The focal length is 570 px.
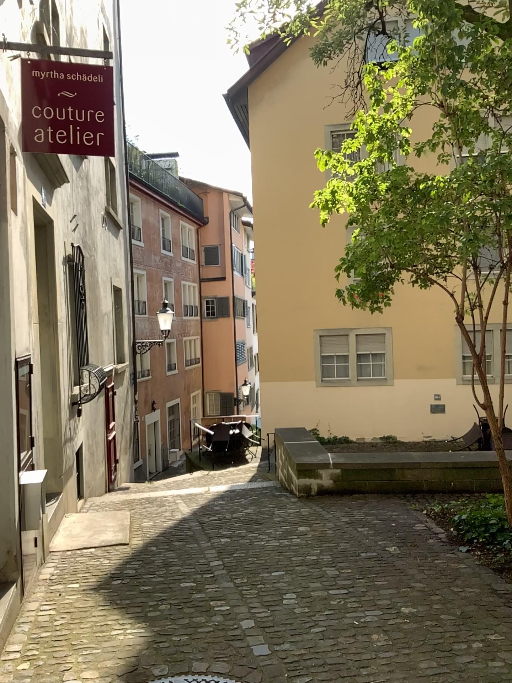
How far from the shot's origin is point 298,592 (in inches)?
143

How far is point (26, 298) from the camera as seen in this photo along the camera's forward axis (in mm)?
3580

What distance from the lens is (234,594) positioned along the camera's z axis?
362 cm

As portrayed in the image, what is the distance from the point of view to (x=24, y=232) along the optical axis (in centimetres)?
357

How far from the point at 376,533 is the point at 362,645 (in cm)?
206

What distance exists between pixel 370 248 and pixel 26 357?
112 inches

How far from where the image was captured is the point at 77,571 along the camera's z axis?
4.10 meters

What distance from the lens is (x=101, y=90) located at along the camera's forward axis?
293cm

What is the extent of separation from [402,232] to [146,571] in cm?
312

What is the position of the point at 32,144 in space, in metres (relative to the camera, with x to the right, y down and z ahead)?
(-1.13, -0.98, 2.86)

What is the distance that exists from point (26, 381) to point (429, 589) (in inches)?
113

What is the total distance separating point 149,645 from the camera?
2.93 meters

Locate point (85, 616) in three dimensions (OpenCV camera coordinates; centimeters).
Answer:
(-100, 160, 331)

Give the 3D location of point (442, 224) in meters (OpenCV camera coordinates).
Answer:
(1.27, -0.79, 3.90)

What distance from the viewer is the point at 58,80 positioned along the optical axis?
2889 millimetres

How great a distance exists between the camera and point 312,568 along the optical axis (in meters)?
4.08

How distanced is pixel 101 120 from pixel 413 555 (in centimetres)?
368
